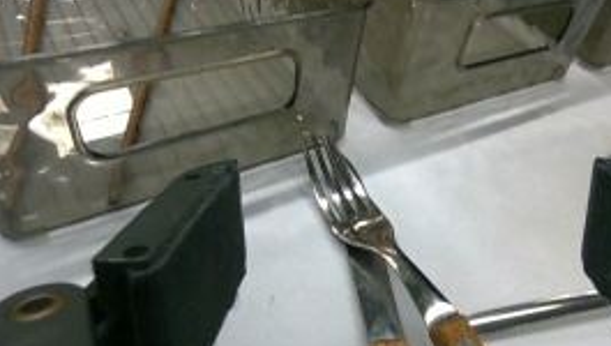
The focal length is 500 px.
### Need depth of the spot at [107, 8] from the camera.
32.6 centimeters

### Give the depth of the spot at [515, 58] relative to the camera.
27.1 centimeters

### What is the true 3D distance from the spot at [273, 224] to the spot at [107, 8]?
19.9 centimeters

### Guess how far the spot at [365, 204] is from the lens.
22.3 centimeters

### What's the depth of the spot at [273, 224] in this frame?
21.6 centimeters

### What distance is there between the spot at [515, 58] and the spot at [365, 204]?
13.1 centimeters

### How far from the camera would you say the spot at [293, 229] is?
21.5 centimeters

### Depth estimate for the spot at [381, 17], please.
24.1 centimeters

